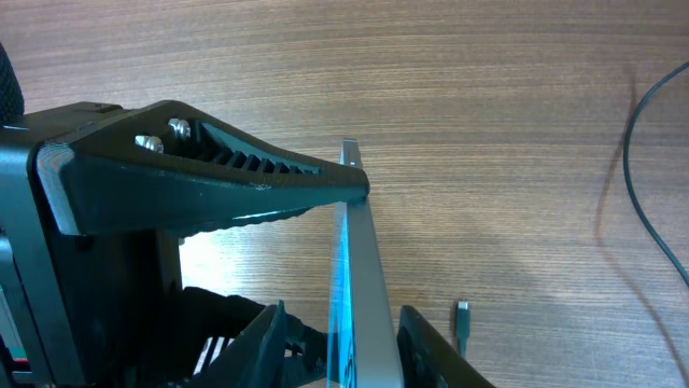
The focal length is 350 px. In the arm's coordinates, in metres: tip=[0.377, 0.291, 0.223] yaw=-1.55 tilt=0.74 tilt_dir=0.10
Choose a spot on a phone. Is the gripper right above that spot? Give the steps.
Phone: pixel (361, 291)
Where the gripper would land: (361, 309)
Offset right in the image ≈ 0.007 m
Offset up in the image ≈ 0.007 m
Image right, in the arm's axes = (cos(yaw), sin(yaw)) = (cos(-1.55), sin(-1.55)) = (0.021, -1.000)
Image up, in the arm's axes = (-sin(yaw), cos(yaw)) = (1.000, 0.021)
Move = offset right * image right + offset up * image up = 0.007 * (0.021, -1.000) + 0.007 * (1.000, 0.021) = (0.007, -0.007) m
Goal = tip + move = (0.377, 0.291) + (0.007, -0.007) = (0.384, 0.284) m
Length of the move = sqrt(0.007^2 + (-0.007)^2) = 0.010 m
Lined up (within 0.02 m)? 0.010 < 0.02, so yes
